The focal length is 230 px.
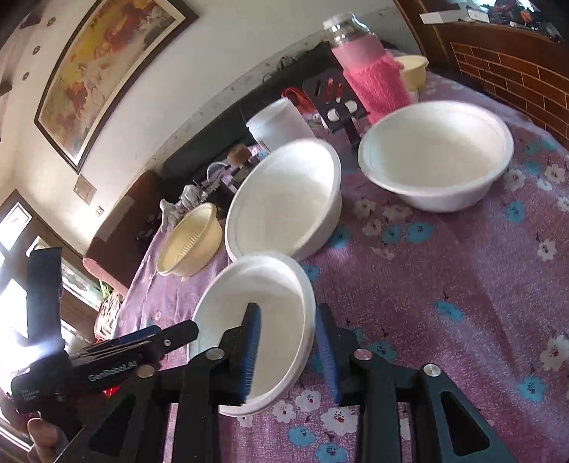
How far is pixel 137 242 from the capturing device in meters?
1.372

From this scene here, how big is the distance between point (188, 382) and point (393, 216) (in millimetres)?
204

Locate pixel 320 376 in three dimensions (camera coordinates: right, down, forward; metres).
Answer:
(0.027, 0.107, 0.147)

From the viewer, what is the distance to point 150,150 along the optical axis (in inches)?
66.07

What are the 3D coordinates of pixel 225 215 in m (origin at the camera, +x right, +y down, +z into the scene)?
(-0.108, -0.030, 0.420)

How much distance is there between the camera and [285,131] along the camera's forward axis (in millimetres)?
330

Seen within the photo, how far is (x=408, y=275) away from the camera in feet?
0.517

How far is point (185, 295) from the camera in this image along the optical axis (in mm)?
329

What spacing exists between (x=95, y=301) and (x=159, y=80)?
2.970 meters

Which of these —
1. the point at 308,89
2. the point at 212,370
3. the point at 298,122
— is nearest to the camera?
the point at 212,370

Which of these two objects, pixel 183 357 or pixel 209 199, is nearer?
pixel 183 357

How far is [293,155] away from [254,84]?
1.467 metres

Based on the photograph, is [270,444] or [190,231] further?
[190,231]

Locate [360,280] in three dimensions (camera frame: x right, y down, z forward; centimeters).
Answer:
(6.3, 4.0, 18.1)

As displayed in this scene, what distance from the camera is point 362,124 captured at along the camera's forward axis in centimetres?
35.7

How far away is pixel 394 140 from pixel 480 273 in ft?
0.530

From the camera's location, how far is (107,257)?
114.3cm

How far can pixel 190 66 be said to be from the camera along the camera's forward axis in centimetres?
124.7

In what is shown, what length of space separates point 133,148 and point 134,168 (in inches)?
7.84

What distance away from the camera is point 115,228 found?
4.112 ft

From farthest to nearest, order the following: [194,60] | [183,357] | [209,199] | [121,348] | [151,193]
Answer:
[151,193] > [194,60] > [209,199] > [183,357] > [121,348]

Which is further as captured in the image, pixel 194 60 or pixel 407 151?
pixel 194 60
